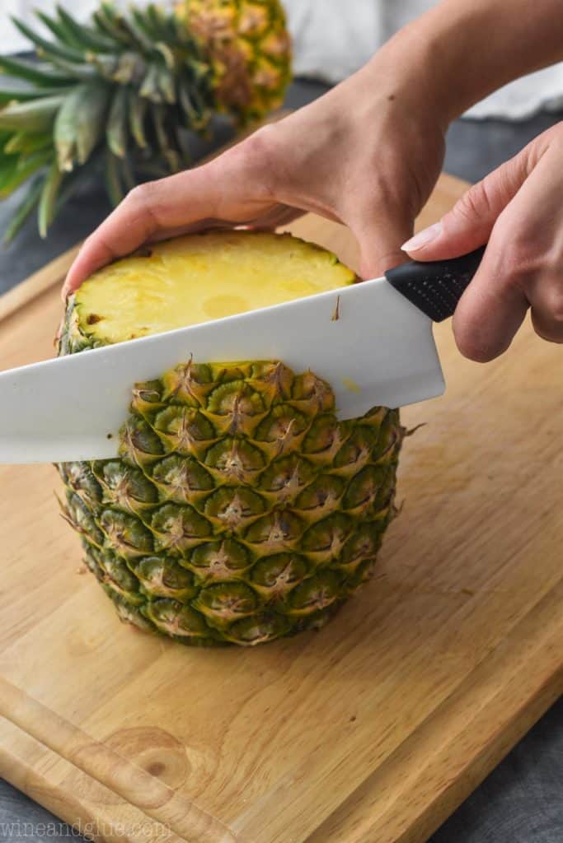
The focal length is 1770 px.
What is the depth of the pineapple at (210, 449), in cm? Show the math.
Endpoints: (238, 230), (235, 644)
True size: about 14.4 cm
Size in the image = sqrt((238 - 235)^2 + (644 - 230)^2) = 414 px
Depth = focal length * true size / size in the image = 1770 * 14.4 / 414 = 61.6 cm
